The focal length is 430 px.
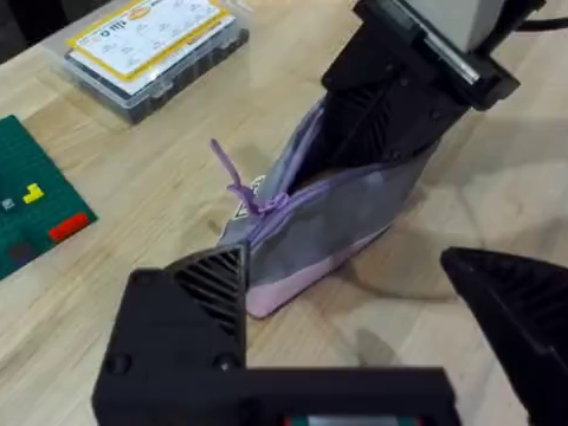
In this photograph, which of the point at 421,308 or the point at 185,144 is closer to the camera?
the point at 421,308

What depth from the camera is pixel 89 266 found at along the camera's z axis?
0.346 m

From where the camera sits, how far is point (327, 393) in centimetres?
9.0

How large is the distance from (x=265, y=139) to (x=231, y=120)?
4.3 centimetres

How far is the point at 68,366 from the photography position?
0.304 m

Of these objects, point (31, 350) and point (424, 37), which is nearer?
point (424, 37)

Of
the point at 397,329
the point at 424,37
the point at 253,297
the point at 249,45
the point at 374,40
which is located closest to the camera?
the point at 424,37

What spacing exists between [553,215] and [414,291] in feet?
0.563

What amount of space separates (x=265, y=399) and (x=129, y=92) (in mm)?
380

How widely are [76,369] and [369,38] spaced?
1.018 ft

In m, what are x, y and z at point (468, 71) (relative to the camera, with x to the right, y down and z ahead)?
(0.105, -0.081, 0.256)

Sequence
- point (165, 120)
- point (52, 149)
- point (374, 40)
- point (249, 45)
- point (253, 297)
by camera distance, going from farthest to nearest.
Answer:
1. point (249, 45)
2. point (165, 120)
3. point (52, 149)
4. point (253, 297)
5. point (374, 40)

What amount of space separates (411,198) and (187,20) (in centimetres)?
30.5

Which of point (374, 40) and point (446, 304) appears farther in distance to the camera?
point (446, 304)

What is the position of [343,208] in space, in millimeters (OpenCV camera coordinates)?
(42, -3, 309)

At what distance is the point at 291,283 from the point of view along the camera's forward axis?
0.334 meters

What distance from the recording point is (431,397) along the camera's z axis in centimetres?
9.0

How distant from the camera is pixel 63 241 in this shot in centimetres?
35.4

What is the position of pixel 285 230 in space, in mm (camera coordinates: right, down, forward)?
(1, 12, 291)

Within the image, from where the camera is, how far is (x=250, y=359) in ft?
1.063

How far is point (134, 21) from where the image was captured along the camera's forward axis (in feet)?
1.505

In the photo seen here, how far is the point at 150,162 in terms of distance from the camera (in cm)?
40.9

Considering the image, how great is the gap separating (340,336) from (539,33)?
1.648 ft
